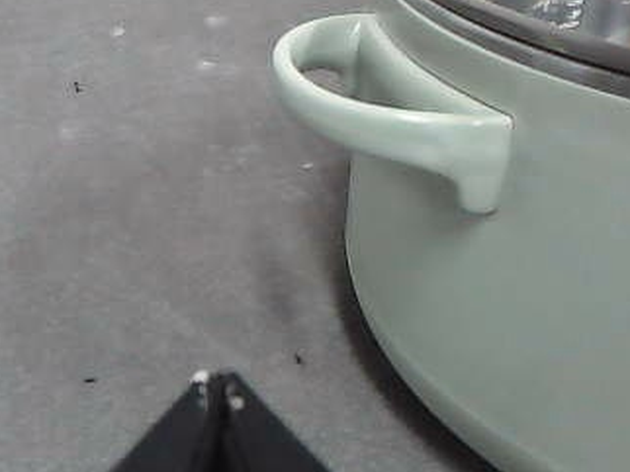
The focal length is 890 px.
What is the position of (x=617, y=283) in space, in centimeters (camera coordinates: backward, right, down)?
(-20.0, 6.4, 1.0)

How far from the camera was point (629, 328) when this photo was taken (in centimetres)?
20.3

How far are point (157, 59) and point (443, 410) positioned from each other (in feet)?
1.10

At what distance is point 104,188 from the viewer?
0.40 m

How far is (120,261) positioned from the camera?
357 millimetres

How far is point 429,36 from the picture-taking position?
220 millimetres

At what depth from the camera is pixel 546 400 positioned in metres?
0.23

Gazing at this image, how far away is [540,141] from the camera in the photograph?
0.20 metres

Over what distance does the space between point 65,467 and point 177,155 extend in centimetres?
19.7

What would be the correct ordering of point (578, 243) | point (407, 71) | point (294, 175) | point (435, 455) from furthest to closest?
point (294, 175) → point (435, 455) → point (407, 71) → point (578, 243)

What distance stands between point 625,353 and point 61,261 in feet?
0.75

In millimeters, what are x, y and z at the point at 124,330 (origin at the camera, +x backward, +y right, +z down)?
(-323, -70, 35)

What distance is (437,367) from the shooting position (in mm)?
255

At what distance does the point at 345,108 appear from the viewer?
0.21 m

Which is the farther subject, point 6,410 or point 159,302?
point 159,302

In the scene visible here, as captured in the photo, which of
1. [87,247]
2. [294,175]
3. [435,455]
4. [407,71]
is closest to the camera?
[407,71]

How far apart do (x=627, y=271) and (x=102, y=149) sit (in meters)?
0.30

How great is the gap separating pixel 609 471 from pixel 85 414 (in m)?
0.16

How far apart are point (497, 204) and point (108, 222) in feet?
0.70

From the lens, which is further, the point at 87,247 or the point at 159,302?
the point at 87,247

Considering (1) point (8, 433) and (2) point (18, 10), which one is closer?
(1) point (8, 433)

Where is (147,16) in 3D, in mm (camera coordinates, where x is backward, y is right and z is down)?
(-587, -112, -148)

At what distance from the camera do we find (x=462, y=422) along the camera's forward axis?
0.26m
